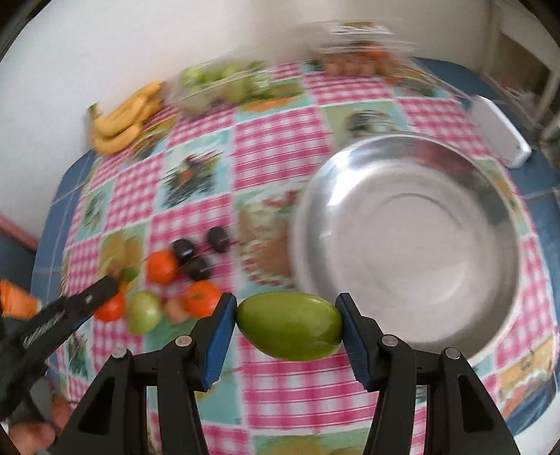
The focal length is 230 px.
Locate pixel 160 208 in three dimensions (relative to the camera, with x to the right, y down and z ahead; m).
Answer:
(-0.160, -0.028, 0.270)

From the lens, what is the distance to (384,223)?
19.6cm

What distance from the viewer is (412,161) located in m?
0.20

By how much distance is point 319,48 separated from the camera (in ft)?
0.85

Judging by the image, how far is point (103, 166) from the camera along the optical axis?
1.255 feet

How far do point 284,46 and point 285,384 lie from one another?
530mm

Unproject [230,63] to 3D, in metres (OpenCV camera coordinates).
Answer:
(-0.097, -0.320, 0.345)

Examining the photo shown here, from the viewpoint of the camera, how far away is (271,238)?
0.21 metres

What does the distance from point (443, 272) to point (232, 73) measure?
0.44m

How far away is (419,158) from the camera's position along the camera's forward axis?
0.656 feet

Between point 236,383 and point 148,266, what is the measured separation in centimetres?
14.3

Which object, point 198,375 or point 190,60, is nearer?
point 198,375

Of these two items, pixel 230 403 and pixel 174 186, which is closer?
pixel 230 403

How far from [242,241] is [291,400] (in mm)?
157

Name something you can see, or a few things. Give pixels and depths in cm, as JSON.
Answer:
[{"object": "green mango", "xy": [289, 325], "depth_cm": 9.4}, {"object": "empty bowl", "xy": [406, 245], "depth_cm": 18.3}]

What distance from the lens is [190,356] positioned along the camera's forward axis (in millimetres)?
66

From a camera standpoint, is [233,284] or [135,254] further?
[135,254]

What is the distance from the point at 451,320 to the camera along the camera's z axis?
0.14m
